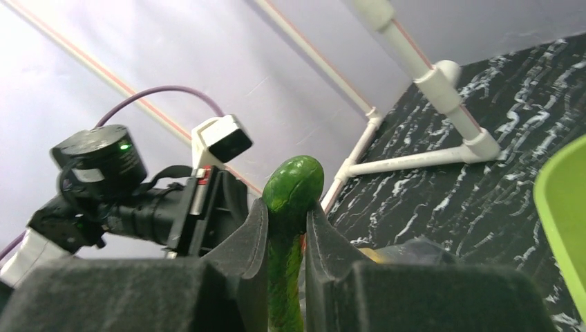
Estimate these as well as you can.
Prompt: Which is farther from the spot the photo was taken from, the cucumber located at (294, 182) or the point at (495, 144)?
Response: the point at (495, 144)

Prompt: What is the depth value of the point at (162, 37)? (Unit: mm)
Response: about 702 mm

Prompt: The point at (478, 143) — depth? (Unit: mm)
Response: about 426 mm

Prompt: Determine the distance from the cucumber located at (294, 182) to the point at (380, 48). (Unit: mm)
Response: about 859 mm

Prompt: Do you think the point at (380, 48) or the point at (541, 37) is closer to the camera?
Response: the point at (541, 37)

